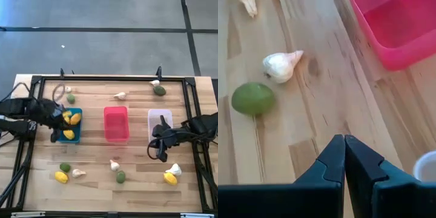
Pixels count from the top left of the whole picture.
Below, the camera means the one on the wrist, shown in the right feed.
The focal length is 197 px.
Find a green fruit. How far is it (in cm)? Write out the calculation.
Position in the image: (252, 98)
Edge pixels: (234, 92), (272, 106)
Span in the image = √((272 − 234)² + (106 − 92)²) = 40 px
True span ≈ 5.5 cm
Distance = focal length × true span / span in the image = 197 × 5.5 / 40 = 27.1 cm
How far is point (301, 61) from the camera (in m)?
0.304
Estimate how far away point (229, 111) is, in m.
0.318
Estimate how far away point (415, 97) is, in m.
0.241
